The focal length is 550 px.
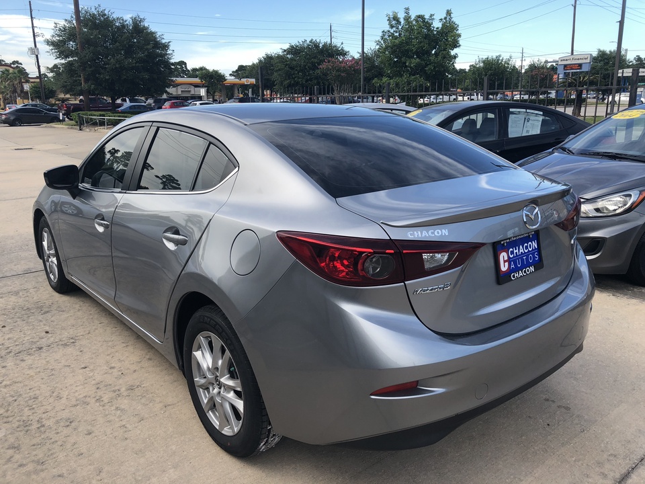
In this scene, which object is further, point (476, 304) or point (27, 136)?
point (27, 136)

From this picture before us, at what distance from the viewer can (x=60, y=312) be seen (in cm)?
430

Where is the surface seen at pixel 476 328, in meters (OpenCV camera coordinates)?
(0.59, 0.33, 2.11)

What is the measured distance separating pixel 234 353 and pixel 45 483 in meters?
1.04

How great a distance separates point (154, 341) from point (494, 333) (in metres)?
1.81

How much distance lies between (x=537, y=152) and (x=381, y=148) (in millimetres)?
5897

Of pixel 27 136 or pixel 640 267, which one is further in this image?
pixel 27 136

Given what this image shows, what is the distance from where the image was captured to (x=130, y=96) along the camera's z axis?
36.4 meters

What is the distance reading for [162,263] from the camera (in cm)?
270

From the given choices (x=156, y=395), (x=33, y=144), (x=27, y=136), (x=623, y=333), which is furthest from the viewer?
(x=27, y=136)

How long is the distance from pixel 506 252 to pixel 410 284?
483 mm

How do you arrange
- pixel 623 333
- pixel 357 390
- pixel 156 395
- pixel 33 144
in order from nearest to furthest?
pixel 357 390
pixel 156 395
pixel 623 333
pixel 33 144

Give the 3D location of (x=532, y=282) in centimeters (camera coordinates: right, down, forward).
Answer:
(89, 17, 234)

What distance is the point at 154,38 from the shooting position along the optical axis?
36.0m

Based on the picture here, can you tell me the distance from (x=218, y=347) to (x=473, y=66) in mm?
62732

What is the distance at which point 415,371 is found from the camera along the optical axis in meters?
1.92

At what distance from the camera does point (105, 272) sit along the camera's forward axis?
3422 mm

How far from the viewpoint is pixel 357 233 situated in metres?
1.96

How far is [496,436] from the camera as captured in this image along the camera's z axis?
2.67 metres

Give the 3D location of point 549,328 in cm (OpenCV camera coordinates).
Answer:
(95, 36, 230)

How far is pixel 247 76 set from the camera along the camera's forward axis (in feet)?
257

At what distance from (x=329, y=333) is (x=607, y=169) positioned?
3.88 m

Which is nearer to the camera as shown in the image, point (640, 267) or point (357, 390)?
point (357, 390)
